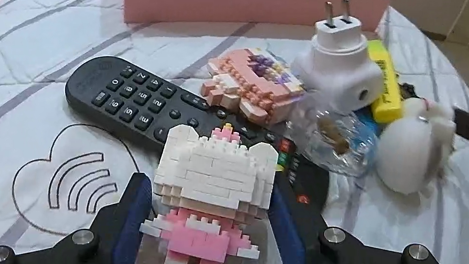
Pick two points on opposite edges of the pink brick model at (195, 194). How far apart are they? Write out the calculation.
Real size ~ 4.2 cm
Endpoints: (153, 184), (266, 211)
Apparent size = sqrt((266 - 153)**2 + (211 - 184)**2) = 116 px
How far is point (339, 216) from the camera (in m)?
0.13
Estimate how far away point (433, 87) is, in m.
0.24
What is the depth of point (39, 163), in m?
0.12
